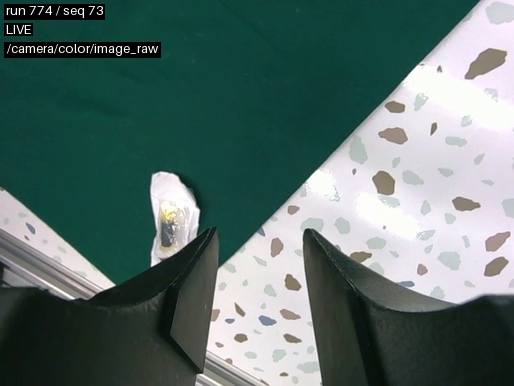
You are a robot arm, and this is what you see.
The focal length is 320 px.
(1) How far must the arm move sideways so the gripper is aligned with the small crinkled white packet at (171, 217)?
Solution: Left 8.6 cm.
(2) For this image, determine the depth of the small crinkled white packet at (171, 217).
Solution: ~30.1 cm.
